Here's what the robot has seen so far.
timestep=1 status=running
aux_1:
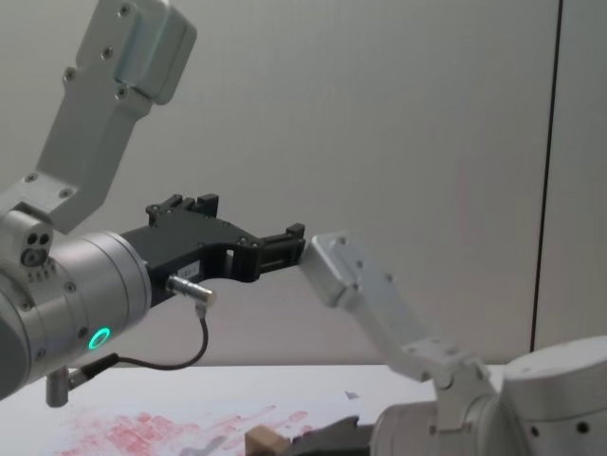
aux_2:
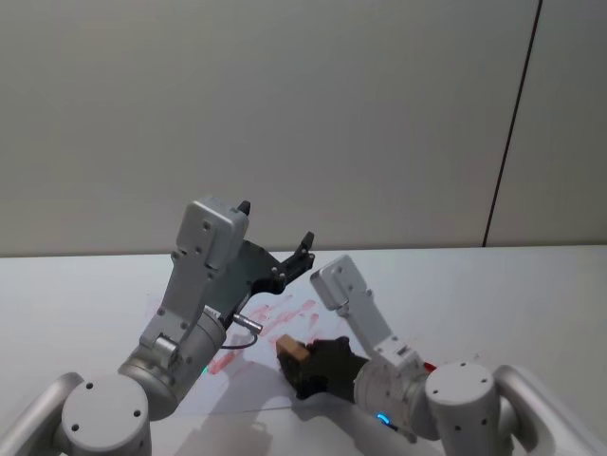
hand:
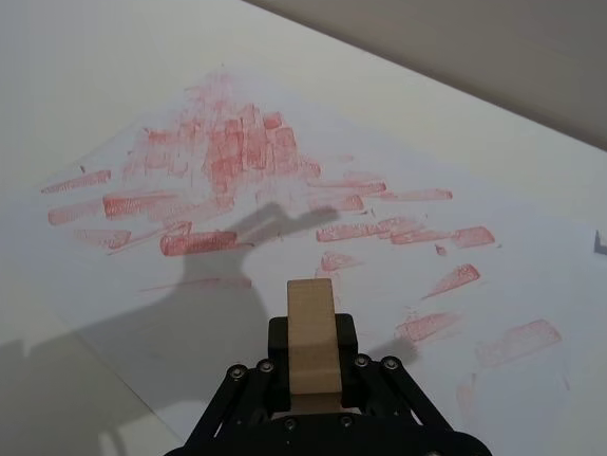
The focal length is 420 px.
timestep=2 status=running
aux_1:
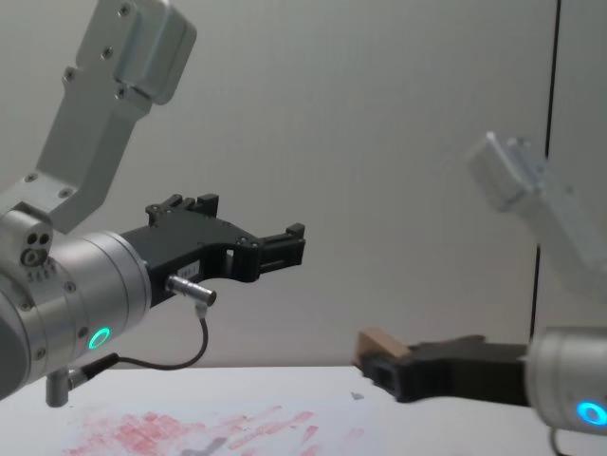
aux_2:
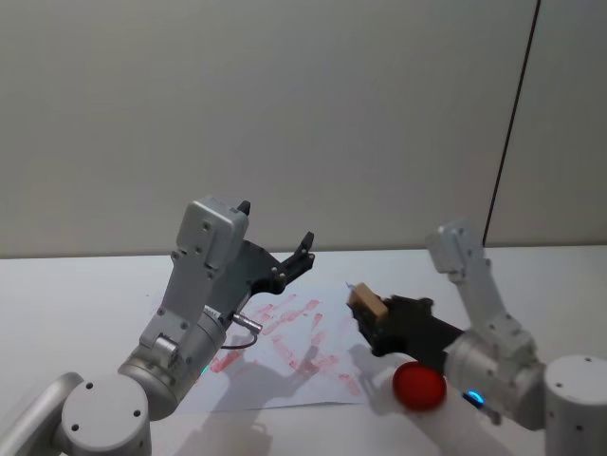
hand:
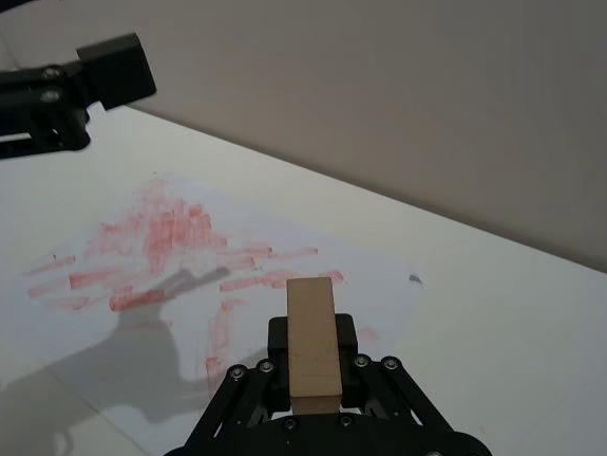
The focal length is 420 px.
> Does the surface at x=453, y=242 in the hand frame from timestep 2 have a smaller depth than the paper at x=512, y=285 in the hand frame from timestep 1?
No.
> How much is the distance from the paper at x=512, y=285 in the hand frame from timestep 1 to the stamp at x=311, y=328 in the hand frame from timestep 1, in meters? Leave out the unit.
0.121
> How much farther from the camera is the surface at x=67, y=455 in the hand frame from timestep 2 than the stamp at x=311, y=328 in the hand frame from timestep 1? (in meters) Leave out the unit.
0.090
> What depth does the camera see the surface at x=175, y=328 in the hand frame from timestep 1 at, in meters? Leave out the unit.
0.201
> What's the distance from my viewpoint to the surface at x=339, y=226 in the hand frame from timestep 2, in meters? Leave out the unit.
0.378
